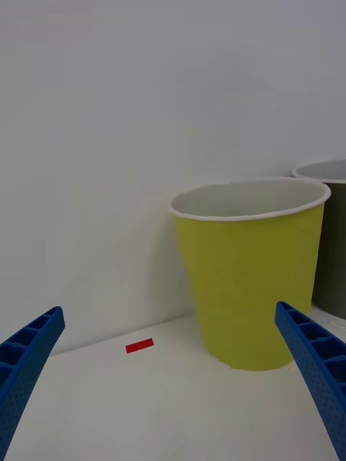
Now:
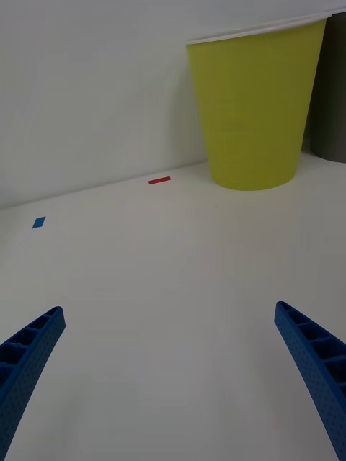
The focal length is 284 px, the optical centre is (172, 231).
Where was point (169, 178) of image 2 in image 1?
[152, 342]
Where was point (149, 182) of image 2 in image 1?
[126, 348]
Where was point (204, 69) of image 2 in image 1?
[195, 243]
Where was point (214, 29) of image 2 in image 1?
[196, 186]
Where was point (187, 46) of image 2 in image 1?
[172, 215]
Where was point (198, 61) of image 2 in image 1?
[187, 234]
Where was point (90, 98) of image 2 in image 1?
[55, 256]
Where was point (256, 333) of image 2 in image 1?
out of view
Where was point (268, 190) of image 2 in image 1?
[279, 371]
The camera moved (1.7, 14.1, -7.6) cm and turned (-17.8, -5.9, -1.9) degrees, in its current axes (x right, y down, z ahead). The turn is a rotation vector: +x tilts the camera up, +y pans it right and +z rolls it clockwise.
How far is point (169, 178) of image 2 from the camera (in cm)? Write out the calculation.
Same point in image 1: (152, 342)
Lens distortion: small
With the camera's turn undone = (152, 342) rotated by (17.8, 5.9, 1.9) degrees = (180, 248)
Disparity in y = 248 - 178 = 70 px
Pixels from centre = 248 - 231 = 17 px
Depth = (focal length * move down - pixels from centre * move ahead) / disparity = (284 * 14.1 - 17 * (-7.6)) / 70 = (4004.4 - (-129.2)) / 70 = 4133.6 / 70 = 59.1 cm
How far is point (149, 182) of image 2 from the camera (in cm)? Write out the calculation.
Same point in image 1: (126, 348)
Lens distortion: small
With the camera's turn undone = (126, 348) rotated by (17.8, 5.9, 1.9) degrees = (156, 252)
Disparity in y = 252 - 182 = 70 px
Pixels from centre = 252 - 231 = 21 px
Depth = (focal length * move down - pixels from centre * move ahead) / disparity = (284 * 14.1 - 21 * (-7.6)) / 70 = (4004.4 - (-159.6)) / 70 = 4164 / 70 = 59.5 cm
